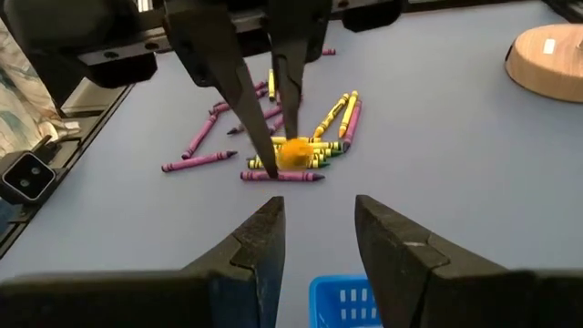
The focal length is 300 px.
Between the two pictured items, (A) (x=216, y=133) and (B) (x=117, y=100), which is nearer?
(A) (x=216, y=133)

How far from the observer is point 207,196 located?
319mm

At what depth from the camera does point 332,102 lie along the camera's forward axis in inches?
15.90

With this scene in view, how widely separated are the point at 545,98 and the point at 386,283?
0.406 metres

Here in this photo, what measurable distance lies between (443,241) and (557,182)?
11.58 inches

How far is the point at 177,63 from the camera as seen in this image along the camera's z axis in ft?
1.817

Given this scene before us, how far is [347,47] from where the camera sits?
50.6 centimetres

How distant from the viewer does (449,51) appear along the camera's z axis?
453 millimetres

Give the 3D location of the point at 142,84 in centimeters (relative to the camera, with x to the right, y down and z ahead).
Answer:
(-25.8, -13.8, 51.6)

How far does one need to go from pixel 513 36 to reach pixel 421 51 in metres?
0.142

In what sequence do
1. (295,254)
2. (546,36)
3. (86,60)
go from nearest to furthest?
(86,60) → (295,254) → (546,36)

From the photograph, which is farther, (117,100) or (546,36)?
(117,100)

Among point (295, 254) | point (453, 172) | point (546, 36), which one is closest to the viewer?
point (295, 254)

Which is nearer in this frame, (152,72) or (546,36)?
(152,72)

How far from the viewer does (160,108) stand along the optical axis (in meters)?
0.453

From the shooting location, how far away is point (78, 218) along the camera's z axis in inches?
12.73

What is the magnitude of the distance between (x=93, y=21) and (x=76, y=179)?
0.324m

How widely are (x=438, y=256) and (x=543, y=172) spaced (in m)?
0.305

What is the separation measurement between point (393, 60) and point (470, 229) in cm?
29.6

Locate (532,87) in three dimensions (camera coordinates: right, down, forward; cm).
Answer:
(29.6, -9.2, 35.7)

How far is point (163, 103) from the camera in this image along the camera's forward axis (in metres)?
0.463

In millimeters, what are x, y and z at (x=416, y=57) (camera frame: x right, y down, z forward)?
(195, -162, 454)

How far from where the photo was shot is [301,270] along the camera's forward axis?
24.9 cm
